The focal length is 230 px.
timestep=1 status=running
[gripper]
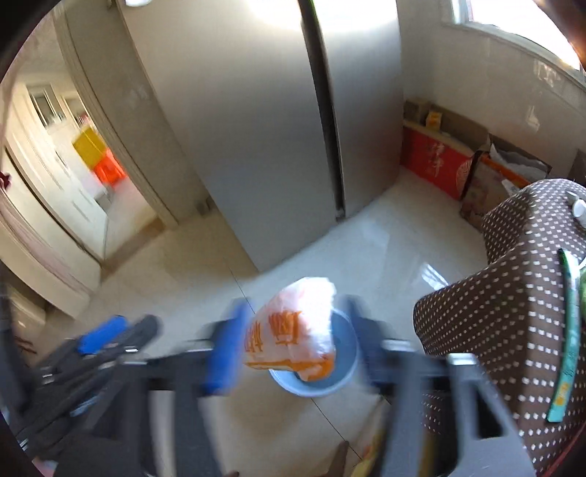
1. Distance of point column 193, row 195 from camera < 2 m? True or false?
true
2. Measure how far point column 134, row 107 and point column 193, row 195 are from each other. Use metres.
0.686 m
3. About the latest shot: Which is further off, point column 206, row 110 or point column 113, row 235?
point column 113, row 235
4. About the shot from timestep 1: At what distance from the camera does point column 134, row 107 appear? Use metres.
0.757 m
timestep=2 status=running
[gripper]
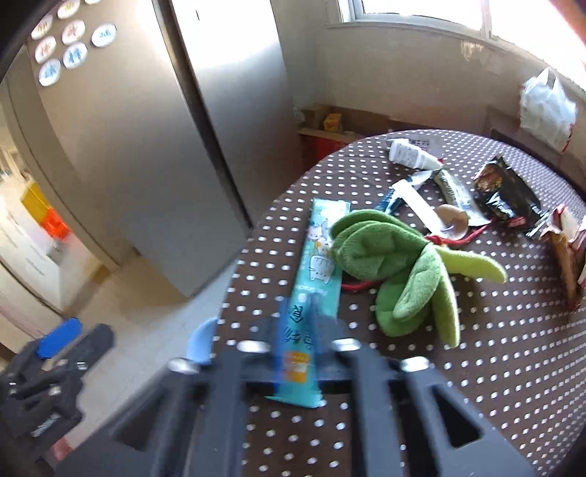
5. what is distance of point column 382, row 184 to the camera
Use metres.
0.191 m
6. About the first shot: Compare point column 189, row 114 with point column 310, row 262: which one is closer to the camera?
point column 189, row 114
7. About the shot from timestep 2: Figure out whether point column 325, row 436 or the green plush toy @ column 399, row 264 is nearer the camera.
point column 325, row 436
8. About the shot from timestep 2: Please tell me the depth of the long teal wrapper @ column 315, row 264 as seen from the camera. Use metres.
0.140 m
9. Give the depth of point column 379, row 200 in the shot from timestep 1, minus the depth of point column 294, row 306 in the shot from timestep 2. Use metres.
0.983 m
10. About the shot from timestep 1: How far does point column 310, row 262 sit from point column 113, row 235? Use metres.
1.773 m
